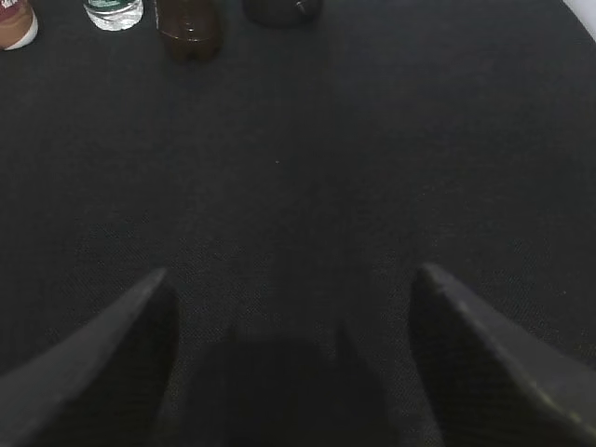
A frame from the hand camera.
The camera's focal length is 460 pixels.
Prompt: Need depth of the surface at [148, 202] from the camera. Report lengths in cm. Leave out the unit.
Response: 31.4

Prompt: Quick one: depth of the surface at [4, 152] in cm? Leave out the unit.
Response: 34.8

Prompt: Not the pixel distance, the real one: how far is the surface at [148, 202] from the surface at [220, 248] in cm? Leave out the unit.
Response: 6.5

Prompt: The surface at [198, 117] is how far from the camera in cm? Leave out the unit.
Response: 36.3

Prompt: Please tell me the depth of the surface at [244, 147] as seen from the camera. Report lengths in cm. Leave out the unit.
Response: 34.2

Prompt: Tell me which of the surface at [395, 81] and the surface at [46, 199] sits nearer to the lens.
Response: surface at [46, 199]

